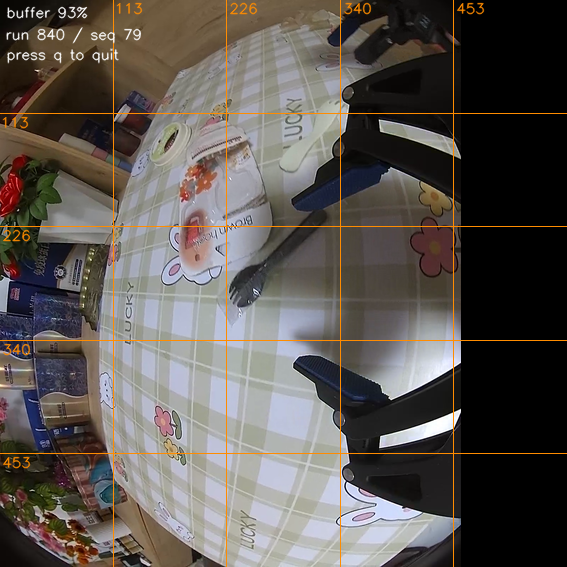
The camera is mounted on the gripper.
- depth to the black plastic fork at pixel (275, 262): 170 mm
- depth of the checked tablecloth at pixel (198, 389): 196 mm
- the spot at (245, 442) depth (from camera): 157 mm
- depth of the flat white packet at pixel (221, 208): 204 mm
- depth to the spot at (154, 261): 272 mm
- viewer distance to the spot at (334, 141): 151 mm
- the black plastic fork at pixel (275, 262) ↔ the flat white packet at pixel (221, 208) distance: 79 mm
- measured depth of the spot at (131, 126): 477 mm
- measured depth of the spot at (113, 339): 320 mm
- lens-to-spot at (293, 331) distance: 153 mm
